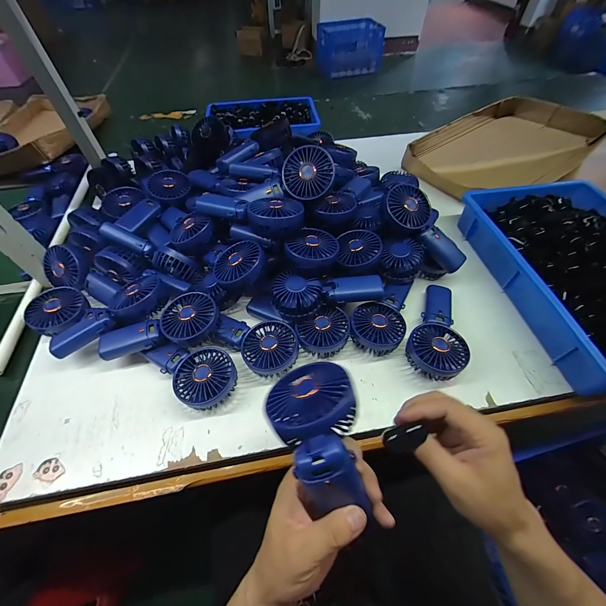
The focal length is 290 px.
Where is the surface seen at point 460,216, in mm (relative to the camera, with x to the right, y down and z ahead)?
(353, -195, 652)

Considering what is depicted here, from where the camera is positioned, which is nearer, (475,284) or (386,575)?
(386,575)

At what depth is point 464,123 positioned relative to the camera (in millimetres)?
955

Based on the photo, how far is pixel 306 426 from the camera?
24.2cm

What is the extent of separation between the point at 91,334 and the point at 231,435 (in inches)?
10.59

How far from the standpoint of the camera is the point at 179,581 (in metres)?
0.94

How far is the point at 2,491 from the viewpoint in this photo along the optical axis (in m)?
0.37

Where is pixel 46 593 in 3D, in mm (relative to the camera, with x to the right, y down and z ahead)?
(-531, 600, 602)

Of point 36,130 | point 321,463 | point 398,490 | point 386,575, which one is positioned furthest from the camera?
point 36,130

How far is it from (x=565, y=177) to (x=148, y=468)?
3.486ft

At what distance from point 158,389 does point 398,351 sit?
38.6 cm

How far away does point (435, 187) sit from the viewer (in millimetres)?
775

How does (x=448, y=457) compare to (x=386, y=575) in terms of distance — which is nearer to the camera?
(x=448, y=457)

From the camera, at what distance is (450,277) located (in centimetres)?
61.8

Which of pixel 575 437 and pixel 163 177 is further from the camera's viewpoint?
pixel 575 437

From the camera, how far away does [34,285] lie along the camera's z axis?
0.59m

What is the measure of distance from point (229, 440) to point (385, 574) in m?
0.31

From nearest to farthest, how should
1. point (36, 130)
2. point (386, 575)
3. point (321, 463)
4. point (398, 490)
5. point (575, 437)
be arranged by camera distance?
point (321, 463), point (386, 575), point (398, 490), point (575, 437), point (36, 130)

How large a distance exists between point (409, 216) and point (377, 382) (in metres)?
0.30

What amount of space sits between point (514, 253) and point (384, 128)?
772mm

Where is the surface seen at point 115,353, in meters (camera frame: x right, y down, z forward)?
(-0.284, 0.077, 0.441)

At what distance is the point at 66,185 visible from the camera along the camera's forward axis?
0.81 metres

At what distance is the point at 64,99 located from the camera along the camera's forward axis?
743 mm
